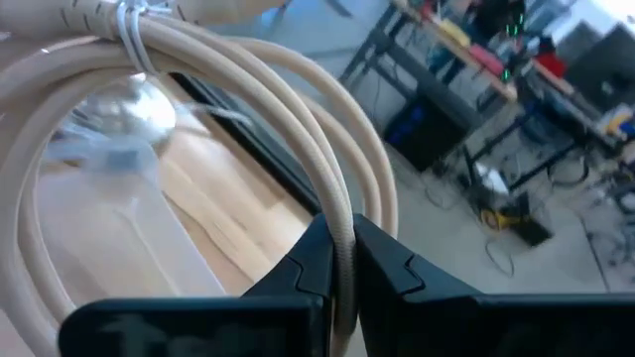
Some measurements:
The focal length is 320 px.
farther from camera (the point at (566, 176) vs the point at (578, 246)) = point at (578, 246)
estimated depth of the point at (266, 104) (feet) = 0.3
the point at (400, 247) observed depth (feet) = 0.3
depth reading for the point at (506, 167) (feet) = 10.6
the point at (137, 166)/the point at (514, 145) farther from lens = point at (514, 145)
